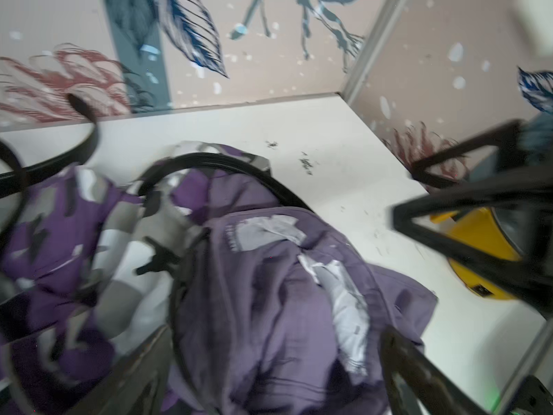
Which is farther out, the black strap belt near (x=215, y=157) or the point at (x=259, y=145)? The point at (x=259, y=145)
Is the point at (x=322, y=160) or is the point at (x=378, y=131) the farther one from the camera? The point at (x=378, y=131)
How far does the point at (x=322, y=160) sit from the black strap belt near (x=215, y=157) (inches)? 11 inches
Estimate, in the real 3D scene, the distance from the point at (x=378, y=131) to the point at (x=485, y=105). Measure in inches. 11 inches
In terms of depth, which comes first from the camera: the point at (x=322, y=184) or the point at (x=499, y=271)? The point at (x=499, y=271)
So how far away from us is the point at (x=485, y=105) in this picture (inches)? 20 inches
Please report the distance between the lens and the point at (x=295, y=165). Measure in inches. 21 inches
